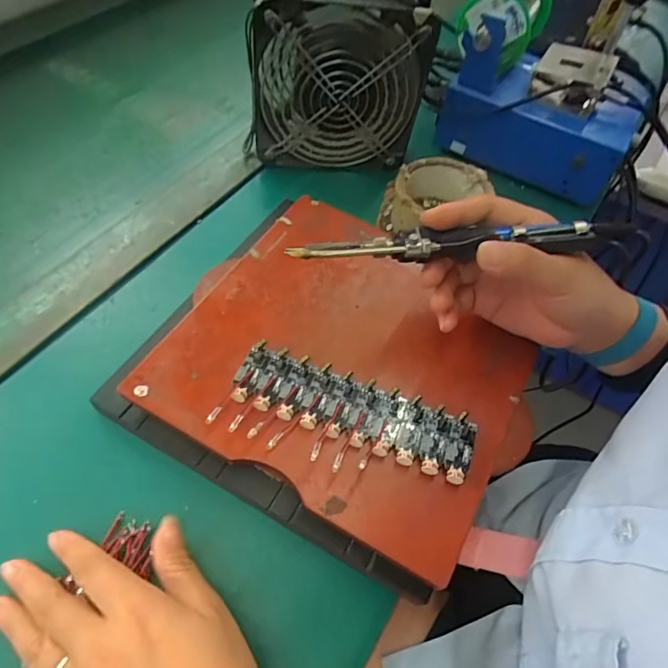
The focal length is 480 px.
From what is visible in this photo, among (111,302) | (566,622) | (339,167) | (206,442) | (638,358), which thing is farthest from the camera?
(339,167)

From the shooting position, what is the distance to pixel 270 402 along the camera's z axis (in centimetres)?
30.1

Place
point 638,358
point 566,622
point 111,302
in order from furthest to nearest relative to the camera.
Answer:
point 111,302
point 638,358
point 566,622

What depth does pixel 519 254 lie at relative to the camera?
280 millimetres

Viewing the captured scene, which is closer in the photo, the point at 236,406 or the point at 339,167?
the point at 236,406

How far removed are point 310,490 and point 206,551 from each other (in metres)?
0.076

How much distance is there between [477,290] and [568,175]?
237 mm

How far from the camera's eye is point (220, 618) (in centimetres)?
23.9

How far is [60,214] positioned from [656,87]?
0.727 metres

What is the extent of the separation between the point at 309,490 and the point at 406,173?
11.77 inches

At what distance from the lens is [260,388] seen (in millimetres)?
305

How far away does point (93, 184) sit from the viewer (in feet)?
1.530

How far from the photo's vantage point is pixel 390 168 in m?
0.507

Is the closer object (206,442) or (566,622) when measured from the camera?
(566,622)

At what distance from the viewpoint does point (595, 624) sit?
0.691 ft

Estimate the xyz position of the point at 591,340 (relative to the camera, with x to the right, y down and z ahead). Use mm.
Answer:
(177, 5, 328)

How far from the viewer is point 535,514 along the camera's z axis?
0.396 m

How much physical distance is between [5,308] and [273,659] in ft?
1.042

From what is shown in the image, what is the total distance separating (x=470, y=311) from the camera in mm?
351

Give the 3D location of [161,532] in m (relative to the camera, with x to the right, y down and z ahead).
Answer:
(-0.100, 0.115, 0.269)

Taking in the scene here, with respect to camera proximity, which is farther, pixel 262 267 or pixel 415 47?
pixel 415 47

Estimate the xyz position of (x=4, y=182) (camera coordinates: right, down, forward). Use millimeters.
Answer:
(-312, -143, 456)

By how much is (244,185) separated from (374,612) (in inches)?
15.28
